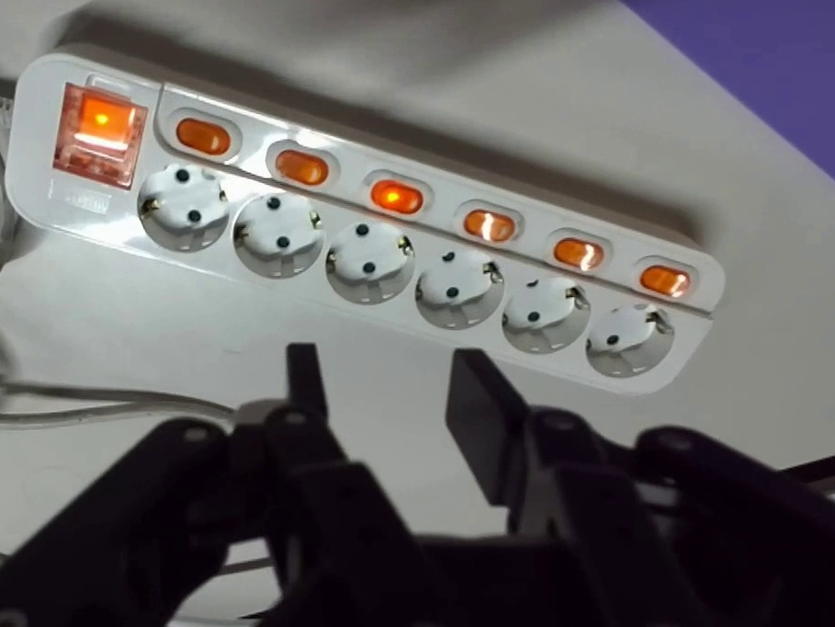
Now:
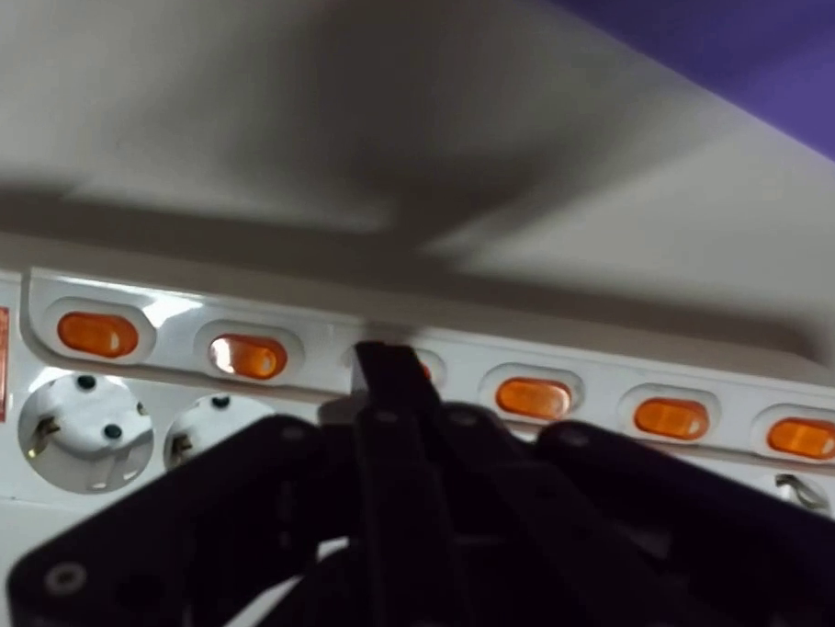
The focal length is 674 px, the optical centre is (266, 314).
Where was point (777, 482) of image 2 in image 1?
[646, 319]
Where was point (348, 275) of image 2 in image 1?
[376, 128]
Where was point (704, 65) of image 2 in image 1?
[651, 7]
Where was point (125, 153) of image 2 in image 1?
[232, 11]
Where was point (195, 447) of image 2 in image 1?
[250, 236]
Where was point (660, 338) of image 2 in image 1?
[586, 204]
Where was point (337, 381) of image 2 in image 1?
[360, 194]
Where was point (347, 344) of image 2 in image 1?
[370, 169]
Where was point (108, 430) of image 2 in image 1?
[191, 214]
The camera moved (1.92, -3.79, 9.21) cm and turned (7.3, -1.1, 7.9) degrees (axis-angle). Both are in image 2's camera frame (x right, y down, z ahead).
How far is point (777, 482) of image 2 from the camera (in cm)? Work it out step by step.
Same point in image 1: (646, 319)
Lens distortion: small
With the camera's turn undone = (646, 319) rotated by (-7.3, 1.1, -7.9) degrees = (668, 351)
Disparity in y = 351 − 482 = -131 px
Pixels from centre = 351 − 314 = 37 px
Depth = (focal length × move down − pixels from centre × move ahead) ÷ disparity = (674 × (-3.79) − 37 × 9.21) ÷ (-131) = (-2554.46 − 340.77) ÷ (-131) = -2895.23 ÷ (-131) = 22.1 cm
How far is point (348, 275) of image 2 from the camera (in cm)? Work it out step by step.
Same point in image 1: (376, 128)
Lens distortion: small
With the camera's turn undone = (376, 128) rotated by (-7.3, 1.1, -7.9) degrees = (366, 203)
Disparity in y = 203 − 275 = -72 px
Pixels from centre = 203 − 314 = -111 px
Depth = (focal length × move down − pixels from centre × move ahead) ÷ disparity = (674 × (-3.79) − (-111) × 9.21) ÷ (-72) = (-2554.46 − (-1022.31)) ÷ (-72) = -1532.15 ÷ (-72) = 21.3 cm
